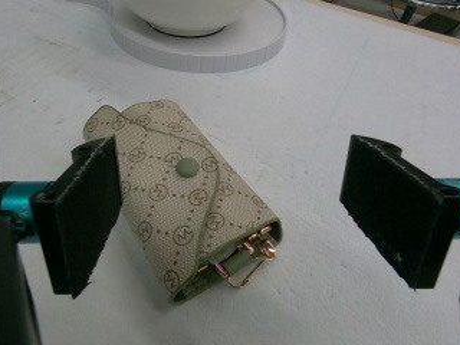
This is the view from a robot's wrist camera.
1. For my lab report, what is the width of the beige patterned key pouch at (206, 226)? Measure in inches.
Approximately 2.1 inches.
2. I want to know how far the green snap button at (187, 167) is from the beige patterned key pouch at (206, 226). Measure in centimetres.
Approximately 2.7 centimetres.
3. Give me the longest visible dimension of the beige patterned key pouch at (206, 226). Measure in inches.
Approximately 4.2 inches.
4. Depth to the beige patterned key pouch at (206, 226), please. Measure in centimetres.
Approximately 12.8 centimetres.
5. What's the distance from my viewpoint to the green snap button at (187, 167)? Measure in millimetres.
Approximately 137 millimetres.
